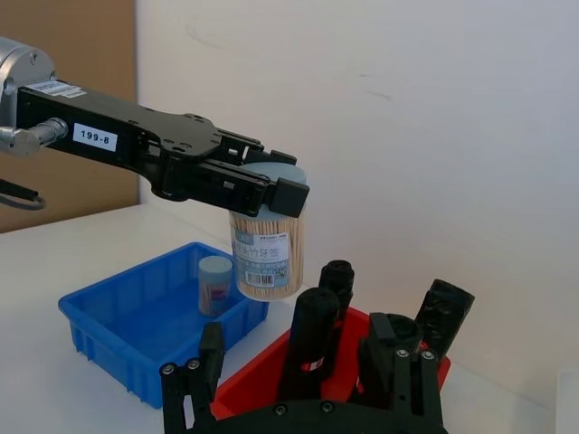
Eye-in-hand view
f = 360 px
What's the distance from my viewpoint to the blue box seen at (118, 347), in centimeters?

The camera is 37.0cm from the blue box seen at (118, 347).

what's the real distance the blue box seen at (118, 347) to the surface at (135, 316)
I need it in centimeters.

About 14.9cm.

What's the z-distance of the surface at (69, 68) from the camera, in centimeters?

It's about 66.4cm away.

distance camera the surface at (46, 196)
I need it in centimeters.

About 72.3cm.

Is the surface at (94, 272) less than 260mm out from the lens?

No.

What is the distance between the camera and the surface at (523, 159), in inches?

Approximately 16.1in.

